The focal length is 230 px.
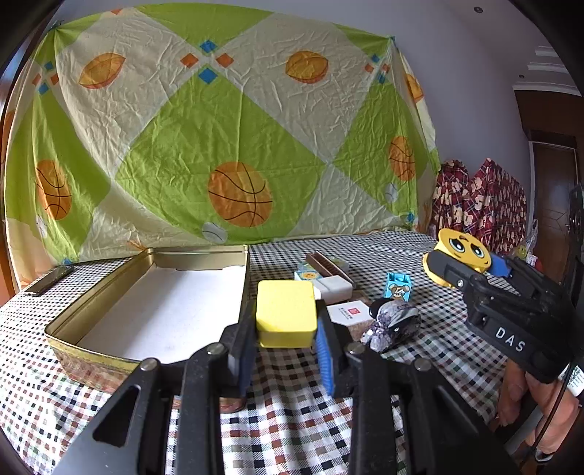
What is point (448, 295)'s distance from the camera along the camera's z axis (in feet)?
0.93

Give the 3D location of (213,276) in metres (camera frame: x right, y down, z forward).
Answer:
(-0.121, 0.044, 0.362)

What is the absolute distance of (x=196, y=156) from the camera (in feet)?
1.44

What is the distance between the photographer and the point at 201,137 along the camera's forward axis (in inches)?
16.86

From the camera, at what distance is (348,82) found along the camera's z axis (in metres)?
0.51

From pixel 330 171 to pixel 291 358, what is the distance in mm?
502

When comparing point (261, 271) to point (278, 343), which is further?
point (261, 271)

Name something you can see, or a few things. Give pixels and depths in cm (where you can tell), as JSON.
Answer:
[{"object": "blue picture block", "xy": [398, 287], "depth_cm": 25.0}, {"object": "yellow rectangular box", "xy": [286, 310], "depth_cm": 10.3}, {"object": "open gold tin", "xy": [109, 303], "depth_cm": 22.5}, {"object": "phone", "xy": [47, 281]}, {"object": "rock", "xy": [392, 325], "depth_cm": 17.4}, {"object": "brown bar", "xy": [325, 265], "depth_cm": 33.2}]

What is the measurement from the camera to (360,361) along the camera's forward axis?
0.07m

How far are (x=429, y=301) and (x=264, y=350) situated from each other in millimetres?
245

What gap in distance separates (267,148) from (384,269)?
14.71 inches

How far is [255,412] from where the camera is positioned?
0.13 metres

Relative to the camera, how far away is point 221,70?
39.2 cm

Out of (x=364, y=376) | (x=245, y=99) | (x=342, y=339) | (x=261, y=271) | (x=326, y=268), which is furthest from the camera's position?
(x=245, y=99)

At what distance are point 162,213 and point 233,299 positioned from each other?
0.32 meters

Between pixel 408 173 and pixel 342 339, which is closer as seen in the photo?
pixel 342 339

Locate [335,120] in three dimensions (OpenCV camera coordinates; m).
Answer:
(0.139, -0.356, 0.532)

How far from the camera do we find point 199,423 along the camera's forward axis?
0.141ft
